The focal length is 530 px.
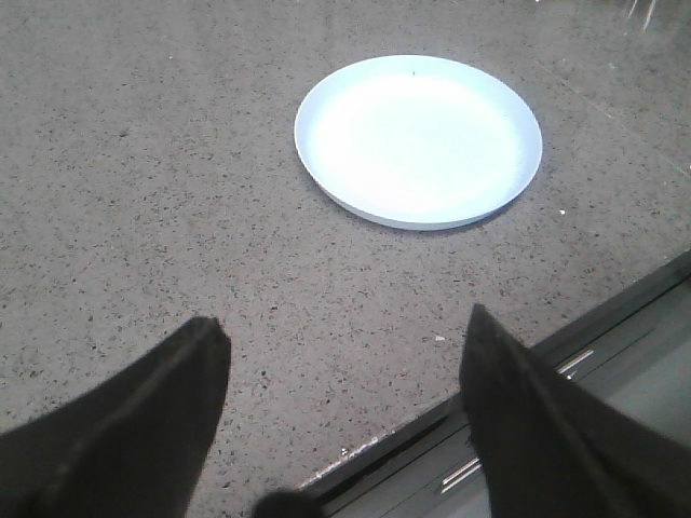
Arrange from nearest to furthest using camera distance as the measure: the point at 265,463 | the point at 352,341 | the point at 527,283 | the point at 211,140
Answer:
the point at 265,463 → the point at 352,341 → the point at 527,283 → the point at 211,140

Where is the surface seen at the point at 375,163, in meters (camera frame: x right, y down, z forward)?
(0.021, -0.053, 0.389)

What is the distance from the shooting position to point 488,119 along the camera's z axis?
16.46 inches

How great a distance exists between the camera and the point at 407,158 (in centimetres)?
39.3

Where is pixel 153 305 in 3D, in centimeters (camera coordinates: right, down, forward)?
(-11.6, 4.3, 32.0)

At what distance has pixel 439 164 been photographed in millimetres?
389

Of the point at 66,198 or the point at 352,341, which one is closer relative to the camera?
the point at 352,341

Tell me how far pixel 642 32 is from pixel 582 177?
20.7 cm

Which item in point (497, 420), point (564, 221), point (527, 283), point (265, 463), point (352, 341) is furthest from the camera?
point (564, 221)

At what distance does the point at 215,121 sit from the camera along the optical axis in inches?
16.55

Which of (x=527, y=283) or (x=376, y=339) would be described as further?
(x=527, y=283)

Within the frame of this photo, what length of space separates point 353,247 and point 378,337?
0.065 meters

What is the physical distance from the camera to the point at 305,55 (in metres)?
0.474

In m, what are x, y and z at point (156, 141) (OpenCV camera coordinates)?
(-0.145, -0.071, 0.406)

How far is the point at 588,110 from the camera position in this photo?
16.75 inches

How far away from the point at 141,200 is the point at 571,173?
30.6 centimetres

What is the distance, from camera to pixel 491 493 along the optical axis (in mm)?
102

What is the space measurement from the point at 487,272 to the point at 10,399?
11.07 inches

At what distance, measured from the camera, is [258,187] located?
37.8 centimetres

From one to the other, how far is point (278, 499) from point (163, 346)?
78 mm

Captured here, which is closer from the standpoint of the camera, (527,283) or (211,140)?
(527,283)

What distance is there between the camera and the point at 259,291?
326mm
